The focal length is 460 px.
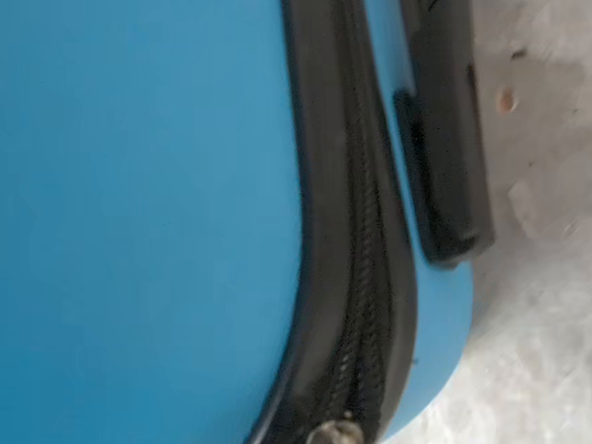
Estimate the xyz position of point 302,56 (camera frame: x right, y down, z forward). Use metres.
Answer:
(0.002, -0.028, 0.085)

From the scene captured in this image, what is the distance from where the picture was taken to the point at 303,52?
85mm

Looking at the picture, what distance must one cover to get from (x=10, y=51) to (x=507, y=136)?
16.2 centimetres

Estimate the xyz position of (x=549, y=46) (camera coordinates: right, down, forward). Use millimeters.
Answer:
(98, -63, 165)

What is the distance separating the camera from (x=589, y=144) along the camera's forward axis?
15.0cm

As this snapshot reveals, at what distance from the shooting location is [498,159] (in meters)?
0.172

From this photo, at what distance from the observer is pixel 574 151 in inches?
6.06

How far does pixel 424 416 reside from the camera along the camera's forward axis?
17.7cm

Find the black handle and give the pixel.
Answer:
(442, 85)

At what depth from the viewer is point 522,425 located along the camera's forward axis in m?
0.152

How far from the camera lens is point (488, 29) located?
18.2 cm

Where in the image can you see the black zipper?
[357, 355]

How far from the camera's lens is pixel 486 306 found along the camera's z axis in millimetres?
167
